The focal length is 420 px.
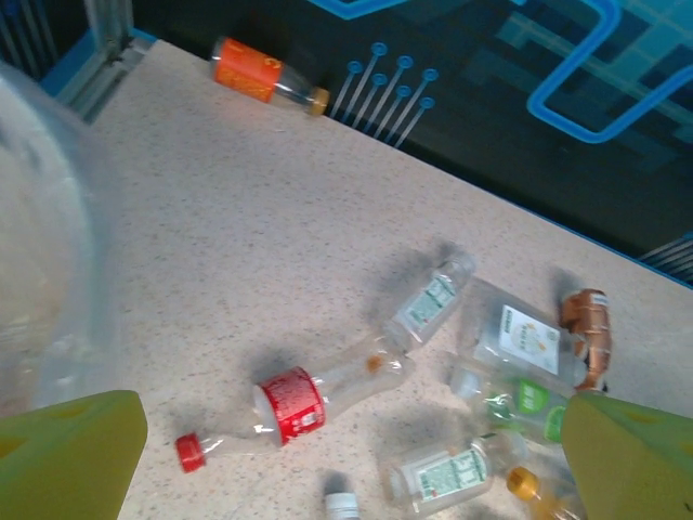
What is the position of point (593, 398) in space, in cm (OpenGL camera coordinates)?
(5.0, -2.8, -8.4)

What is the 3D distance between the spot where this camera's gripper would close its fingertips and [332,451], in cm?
37.5

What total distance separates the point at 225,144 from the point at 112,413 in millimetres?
502

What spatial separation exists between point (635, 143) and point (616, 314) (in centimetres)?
26.9

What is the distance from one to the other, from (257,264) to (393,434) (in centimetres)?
24.3

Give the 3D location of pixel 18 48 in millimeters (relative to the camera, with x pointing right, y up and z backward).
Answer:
(-346, 223, -441)

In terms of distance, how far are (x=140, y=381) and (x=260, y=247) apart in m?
0.19

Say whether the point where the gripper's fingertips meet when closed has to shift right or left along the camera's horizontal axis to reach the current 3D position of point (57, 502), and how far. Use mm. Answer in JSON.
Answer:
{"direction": "left", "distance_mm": 48}

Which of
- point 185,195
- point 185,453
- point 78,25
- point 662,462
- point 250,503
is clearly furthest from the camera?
point 78,25

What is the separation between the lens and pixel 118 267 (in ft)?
1.41

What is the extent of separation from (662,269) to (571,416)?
866 mm

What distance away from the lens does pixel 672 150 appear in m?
0.56

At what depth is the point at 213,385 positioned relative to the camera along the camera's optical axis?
1.366ft

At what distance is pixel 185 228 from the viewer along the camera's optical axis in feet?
1.55

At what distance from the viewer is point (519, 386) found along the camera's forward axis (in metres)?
0.48

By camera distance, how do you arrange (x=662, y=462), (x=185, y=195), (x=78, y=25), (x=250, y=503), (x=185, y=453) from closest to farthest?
(x=662, y=462)
(x=185, y=453)
(x=250, y=503)
(x=185, y=195)
(x=78, y=25)

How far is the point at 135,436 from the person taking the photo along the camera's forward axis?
9.0cm

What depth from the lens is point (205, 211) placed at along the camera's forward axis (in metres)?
0.49

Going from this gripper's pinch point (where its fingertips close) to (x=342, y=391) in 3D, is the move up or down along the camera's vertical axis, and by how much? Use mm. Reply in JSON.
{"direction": "down", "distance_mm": 98}

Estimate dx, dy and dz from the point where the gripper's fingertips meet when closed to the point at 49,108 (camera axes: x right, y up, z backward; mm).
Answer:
(-118, 93, -71)

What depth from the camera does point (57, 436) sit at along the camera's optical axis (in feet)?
0.23

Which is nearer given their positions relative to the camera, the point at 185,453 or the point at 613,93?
the point at 185,453

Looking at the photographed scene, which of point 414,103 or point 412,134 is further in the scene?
point 412,134

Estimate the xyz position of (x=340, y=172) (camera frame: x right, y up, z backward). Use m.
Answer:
(-0.008, 0.120, -0.588)

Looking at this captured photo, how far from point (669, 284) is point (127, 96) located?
3.014 feet

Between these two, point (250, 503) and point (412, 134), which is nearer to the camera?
point (250, 503)

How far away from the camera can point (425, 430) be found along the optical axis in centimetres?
47.5
